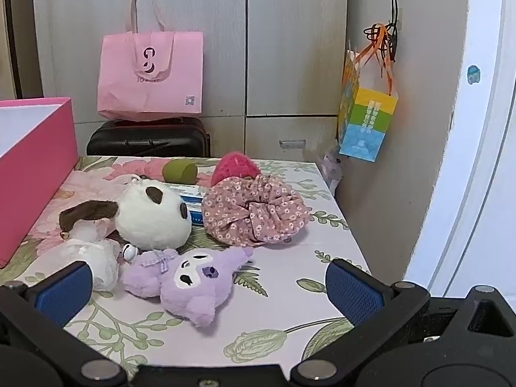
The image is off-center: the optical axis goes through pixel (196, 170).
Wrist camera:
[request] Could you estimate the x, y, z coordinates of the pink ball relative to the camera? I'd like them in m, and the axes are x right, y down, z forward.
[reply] 0.034, -0.018, 0.435
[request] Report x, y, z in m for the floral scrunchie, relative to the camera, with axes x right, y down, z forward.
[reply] 0.050, 0.030, 0.383
